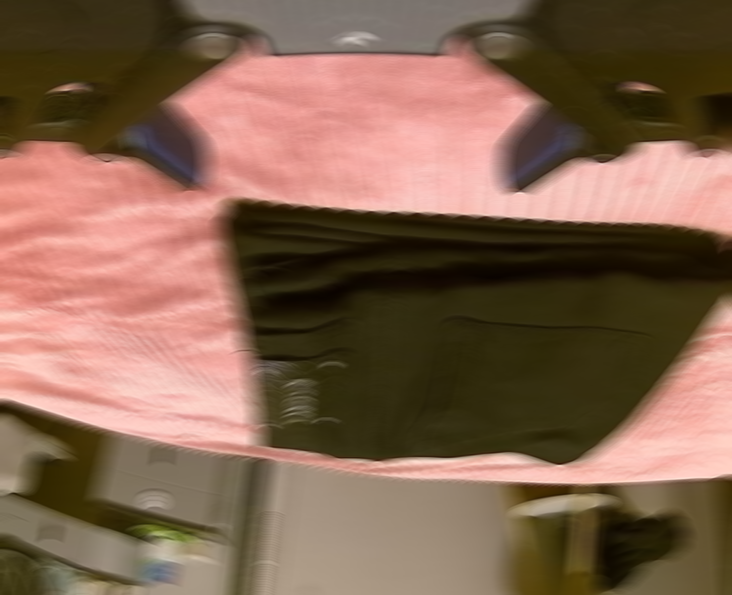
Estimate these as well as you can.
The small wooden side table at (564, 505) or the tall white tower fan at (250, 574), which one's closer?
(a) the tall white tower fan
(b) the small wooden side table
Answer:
a
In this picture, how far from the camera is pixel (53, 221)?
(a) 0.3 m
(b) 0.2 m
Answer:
a
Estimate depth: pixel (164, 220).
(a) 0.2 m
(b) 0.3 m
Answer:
b
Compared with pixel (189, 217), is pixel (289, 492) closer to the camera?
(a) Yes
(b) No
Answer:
b
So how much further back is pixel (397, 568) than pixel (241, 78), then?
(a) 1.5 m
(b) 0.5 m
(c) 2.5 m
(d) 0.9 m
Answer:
a
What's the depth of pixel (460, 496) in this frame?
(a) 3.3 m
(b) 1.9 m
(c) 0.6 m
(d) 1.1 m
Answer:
b
